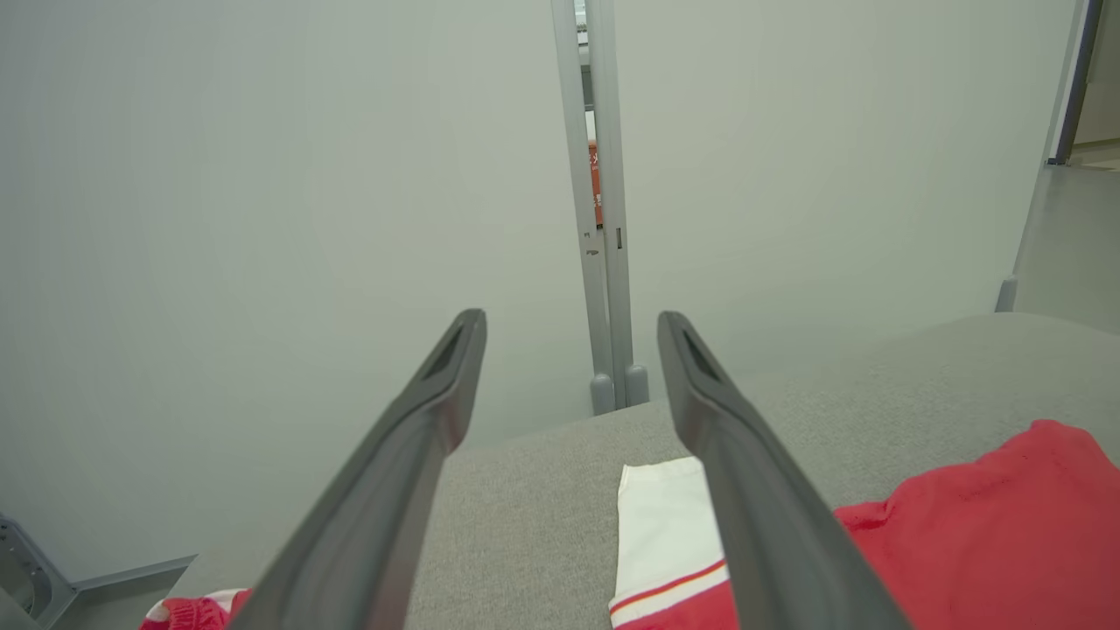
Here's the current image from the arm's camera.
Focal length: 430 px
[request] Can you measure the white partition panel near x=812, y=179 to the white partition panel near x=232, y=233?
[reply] 90.5 cm
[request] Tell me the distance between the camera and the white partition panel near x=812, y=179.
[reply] 73.4 cm
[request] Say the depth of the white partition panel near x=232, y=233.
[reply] 55.7 cm
